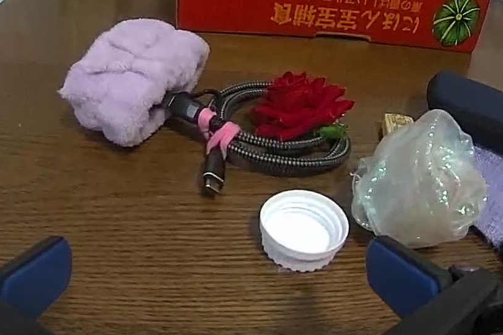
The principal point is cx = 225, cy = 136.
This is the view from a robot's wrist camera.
Provide the 3D position vector of the red fabric rose in the camera's frame, axes x right, y down, z forward, in cm. (4.4, -1.3, 26.7)
